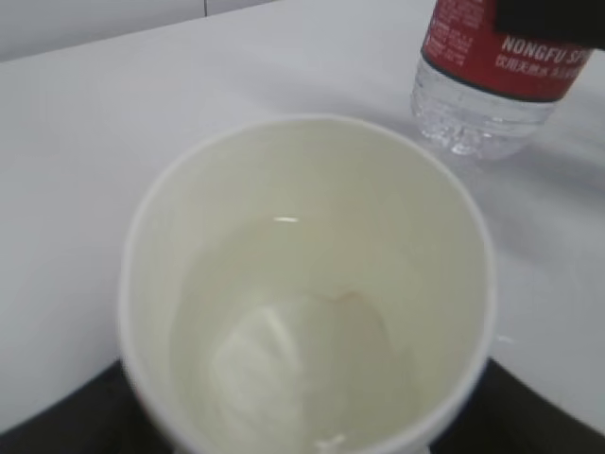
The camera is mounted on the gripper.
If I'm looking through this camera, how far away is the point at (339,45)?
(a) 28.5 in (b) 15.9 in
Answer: (b) 15.9 in
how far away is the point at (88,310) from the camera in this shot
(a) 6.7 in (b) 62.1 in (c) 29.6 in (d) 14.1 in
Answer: (a) 6.7 in
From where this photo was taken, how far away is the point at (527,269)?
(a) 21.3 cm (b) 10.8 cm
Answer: (a) 21.3 cm
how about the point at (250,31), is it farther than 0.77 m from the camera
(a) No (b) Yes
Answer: (a) No
